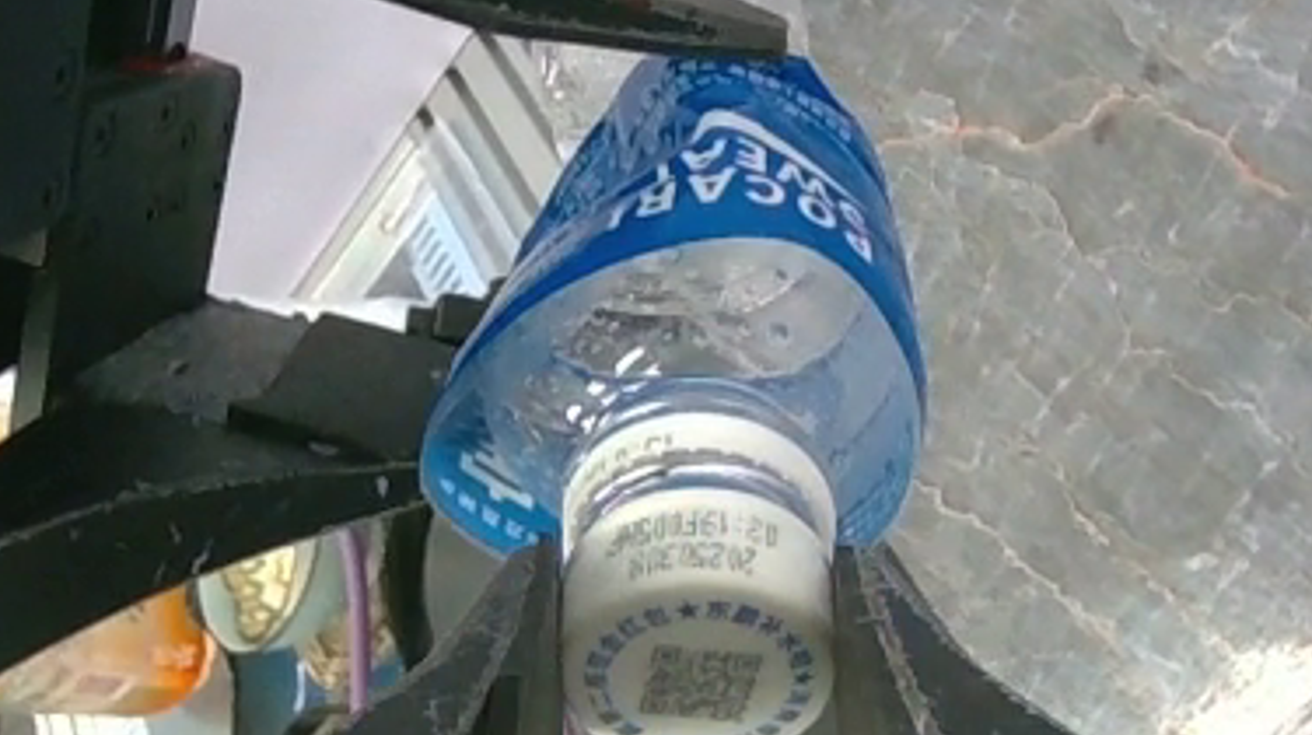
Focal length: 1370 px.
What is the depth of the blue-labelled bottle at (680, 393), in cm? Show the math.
Actual size ≈ 5.7 cm
Edges: (485, 318), (906, 480)
Apparent size = √((906 − 485)² + (480 − 318)²) = 451 px
Distance = focal length × actual size ÷ apparent size = 1370 × 5.7 ÷ 451 = 17.3 cm
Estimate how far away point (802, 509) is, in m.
0.144
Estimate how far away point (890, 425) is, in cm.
17.0
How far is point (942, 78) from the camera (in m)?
0.536
